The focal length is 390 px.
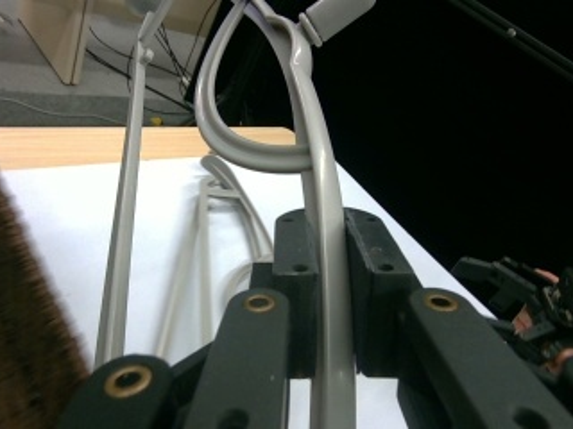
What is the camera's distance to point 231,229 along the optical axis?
497mm

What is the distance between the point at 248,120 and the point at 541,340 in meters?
1.461

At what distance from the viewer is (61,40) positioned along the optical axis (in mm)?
1583

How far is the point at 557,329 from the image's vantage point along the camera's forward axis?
1.211 ft

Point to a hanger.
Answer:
(317, 179)

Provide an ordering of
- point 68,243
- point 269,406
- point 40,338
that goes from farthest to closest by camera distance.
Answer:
point 68,243
point 40,338
point 269,406

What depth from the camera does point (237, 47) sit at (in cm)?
155.5

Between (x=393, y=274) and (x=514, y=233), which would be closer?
(x=393, y=274)

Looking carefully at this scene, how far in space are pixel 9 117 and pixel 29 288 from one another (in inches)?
56.37

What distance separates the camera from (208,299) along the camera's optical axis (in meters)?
0.398

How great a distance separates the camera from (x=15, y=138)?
453 millimetres

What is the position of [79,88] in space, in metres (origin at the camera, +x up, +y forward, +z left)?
(0.539, 1.656, 0.882)

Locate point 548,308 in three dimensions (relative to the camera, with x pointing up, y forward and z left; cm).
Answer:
(-9.5, 38.4, -26.5)

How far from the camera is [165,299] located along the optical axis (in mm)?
377

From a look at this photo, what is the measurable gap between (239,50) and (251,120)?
0.281 meters

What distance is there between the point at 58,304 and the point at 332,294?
0.186m

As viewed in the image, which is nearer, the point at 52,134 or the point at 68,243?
the point at 68,243

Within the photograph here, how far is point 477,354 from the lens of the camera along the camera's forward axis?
5.2cm
